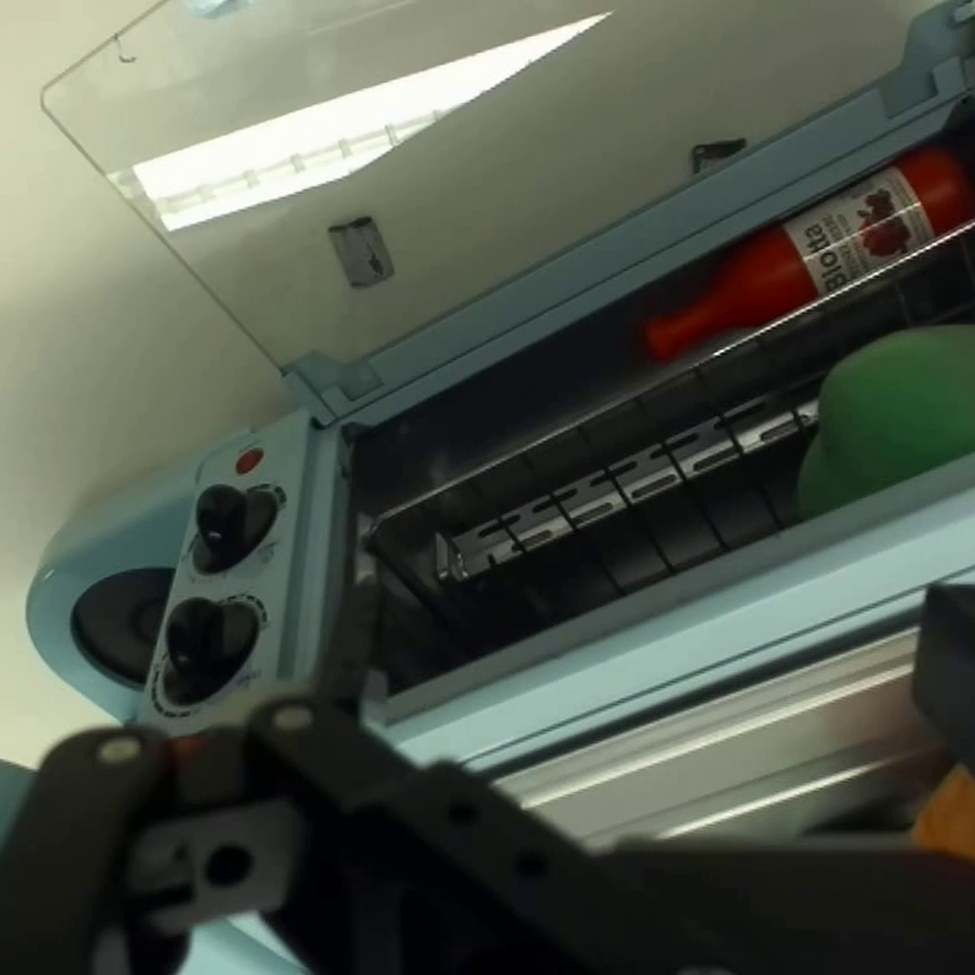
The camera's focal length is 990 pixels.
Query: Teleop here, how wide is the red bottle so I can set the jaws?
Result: About 29 millimetres.
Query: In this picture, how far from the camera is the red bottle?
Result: About 315 millimetres.
